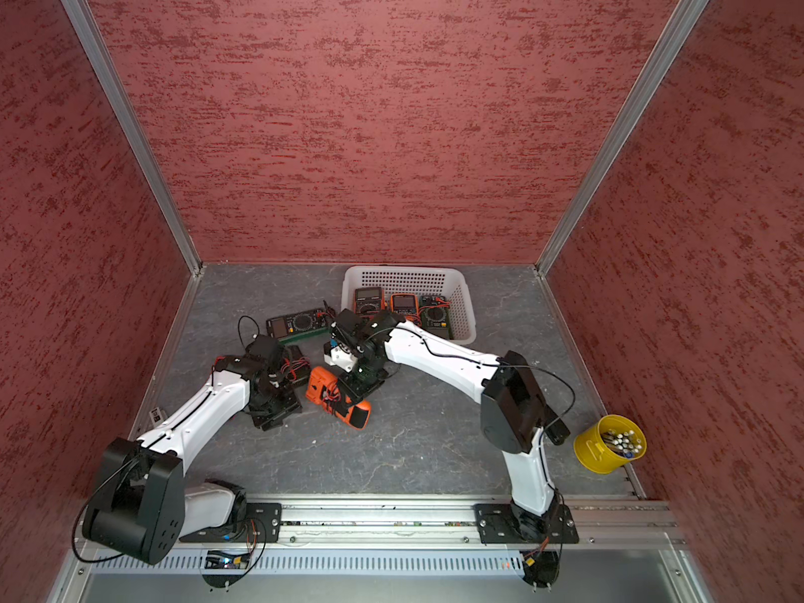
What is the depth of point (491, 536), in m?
0.737
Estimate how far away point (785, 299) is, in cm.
56.9
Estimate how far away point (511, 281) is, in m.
1.198
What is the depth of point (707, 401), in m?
0.694
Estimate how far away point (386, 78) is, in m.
0.812
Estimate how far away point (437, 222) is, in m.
1.142
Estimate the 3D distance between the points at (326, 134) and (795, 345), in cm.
95.5
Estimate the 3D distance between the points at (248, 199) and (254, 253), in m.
0.218
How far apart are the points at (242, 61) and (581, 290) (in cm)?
107.7
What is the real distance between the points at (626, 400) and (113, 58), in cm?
143.0
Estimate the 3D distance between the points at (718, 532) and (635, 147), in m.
0.818
